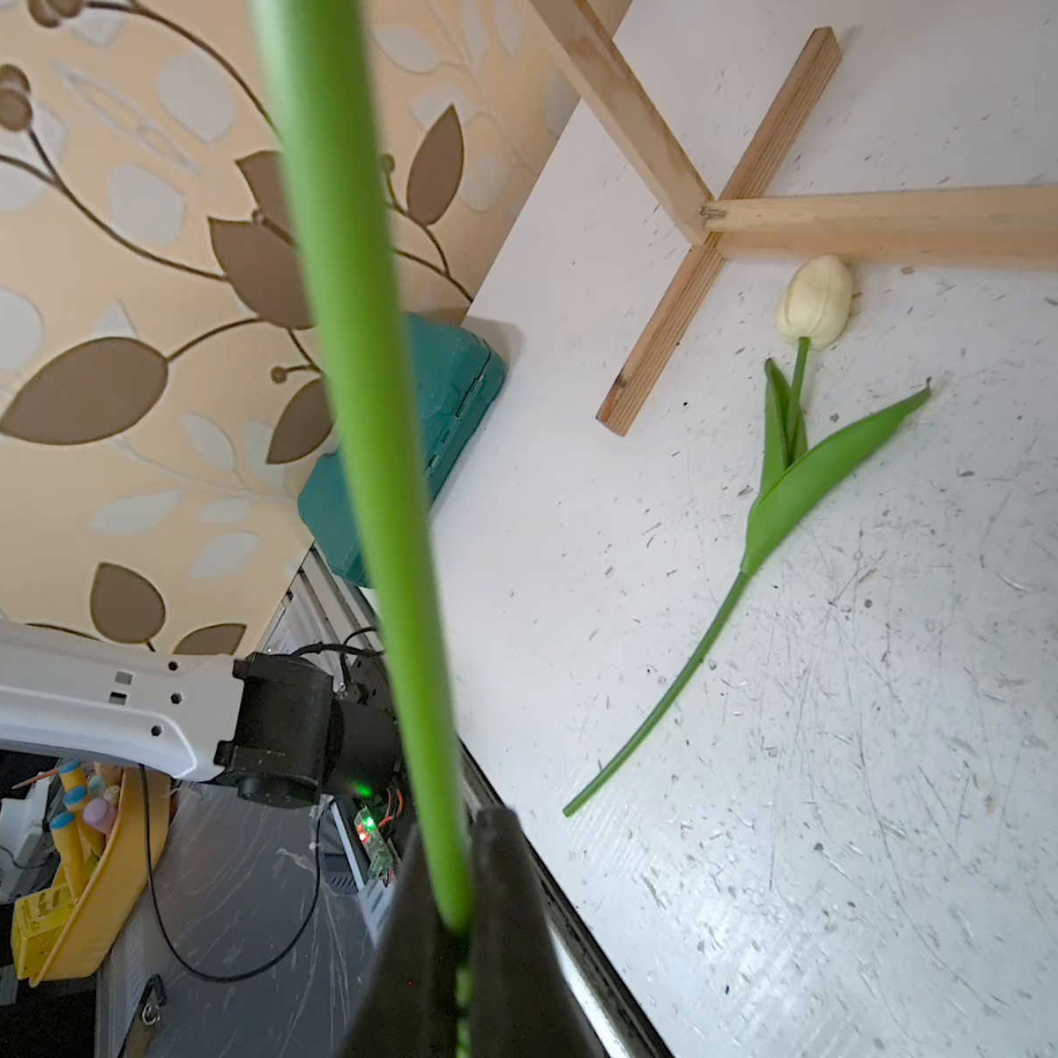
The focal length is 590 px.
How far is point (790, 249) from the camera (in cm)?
34.7
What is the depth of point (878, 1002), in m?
0.222
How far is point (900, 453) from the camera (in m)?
0.279
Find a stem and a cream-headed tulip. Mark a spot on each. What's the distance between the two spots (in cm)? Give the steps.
Stem: at (744, 575), depth: about 31.0 cm
Cream-headed tulip: at (815, 306), depth: about 30.5 cm
Offset across the image: about 13.4 cm
Depth offset = 31.0 - 30.5 = 0.5 cm
Total distance = sqrt(offset across the image^2 + depth offset^2) = sqrt(13.4^2 + 0.5^2) = 13.4 cm
